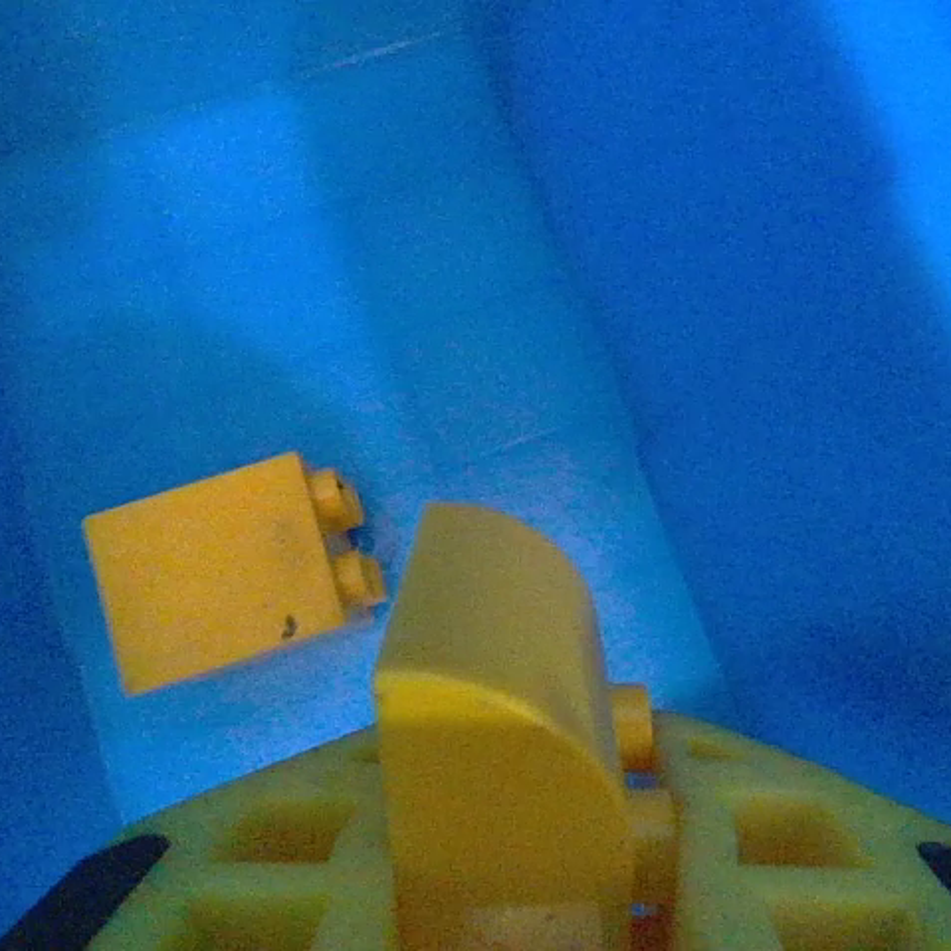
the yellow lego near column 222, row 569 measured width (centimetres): 4.3
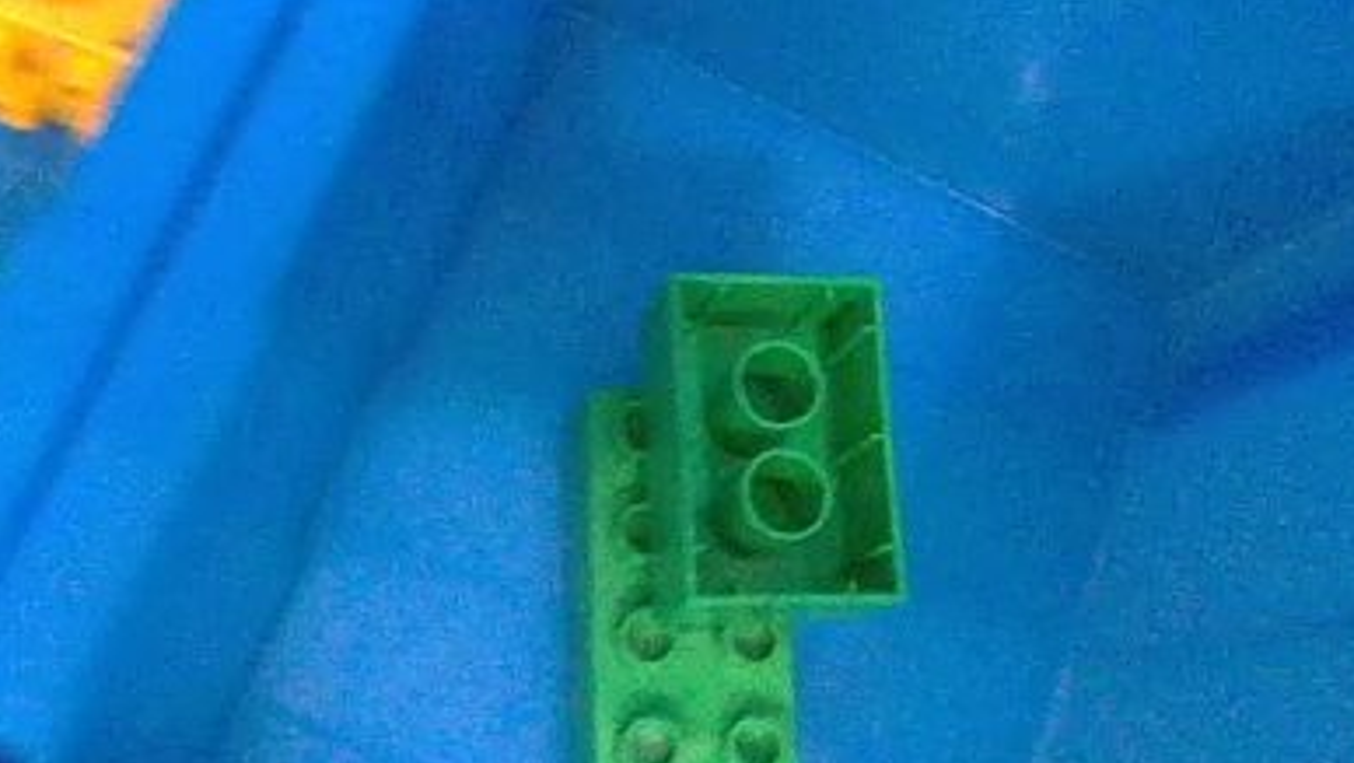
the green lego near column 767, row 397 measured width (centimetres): 3.4
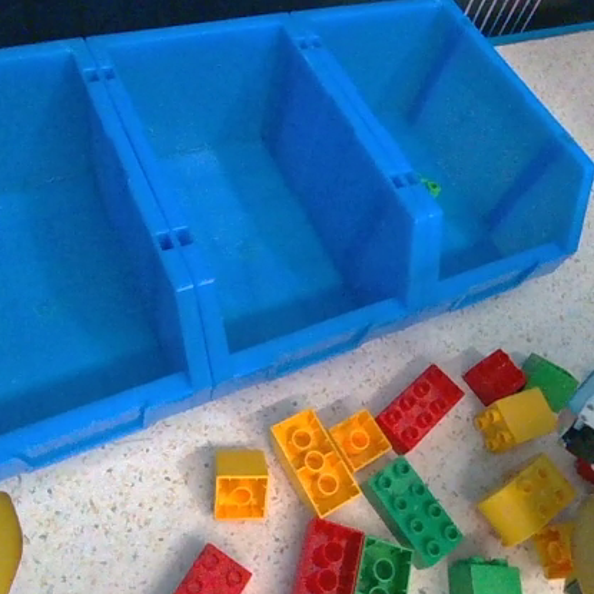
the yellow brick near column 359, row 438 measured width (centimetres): 3.0
